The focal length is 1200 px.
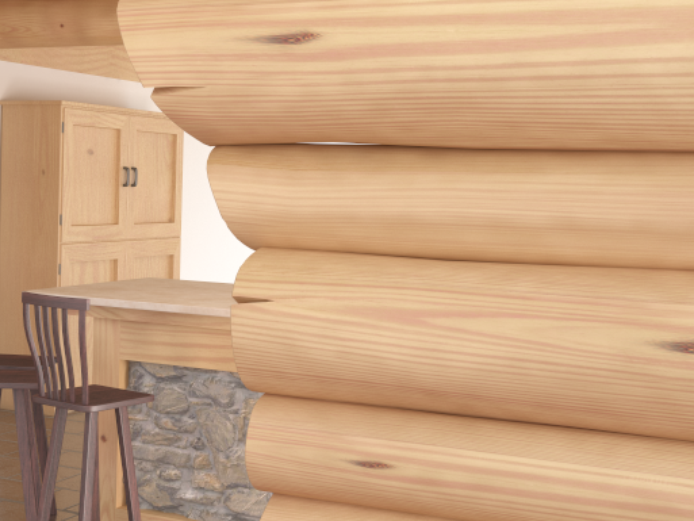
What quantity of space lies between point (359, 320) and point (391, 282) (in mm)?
144

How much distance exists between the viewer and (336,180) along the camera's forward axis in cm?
361

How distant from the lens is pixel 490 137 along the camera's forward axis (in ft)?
11.2

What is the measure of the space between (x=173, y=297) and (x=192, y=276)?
6.21 meters

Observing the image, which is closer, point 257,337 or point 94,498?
point 257,337

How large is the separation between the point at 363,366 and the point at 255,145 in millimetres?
830

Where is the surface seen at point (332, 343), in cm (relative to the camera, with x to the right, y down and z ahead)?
(-4, 24, 350)

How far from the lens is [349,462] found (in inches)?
139

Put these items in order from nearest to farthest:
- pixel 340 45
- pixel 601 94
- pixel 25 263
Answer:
pixel 601 94, pixel 340 45, pixel 25 263

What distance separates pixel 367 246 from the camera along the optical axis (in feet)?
11.9

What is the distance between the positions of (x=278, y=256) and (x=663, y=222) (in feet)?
3.76

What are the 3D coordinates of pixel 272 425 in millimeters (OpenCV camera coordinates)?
(-227, 502, 3654)

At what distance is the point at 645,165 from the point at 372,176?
2.55ft

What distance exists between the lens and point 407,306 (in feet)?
11.3

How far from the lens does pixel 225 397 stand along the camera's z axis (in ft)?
18.5

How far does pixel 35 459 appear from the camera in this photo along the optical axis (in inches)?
232

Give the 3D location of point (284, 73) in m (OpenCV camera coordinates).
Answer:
(-0.18, -0.55, 3.51)

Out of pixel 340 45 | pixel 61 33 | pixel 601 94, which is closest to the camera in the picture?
pixel 601 94

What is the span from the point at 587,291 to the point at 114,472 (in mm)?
3299

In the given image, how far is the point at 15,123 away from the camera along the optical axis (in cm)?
908

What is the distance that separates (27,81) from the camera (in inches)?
371

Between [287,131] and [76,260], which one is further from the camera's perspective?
[76,260]
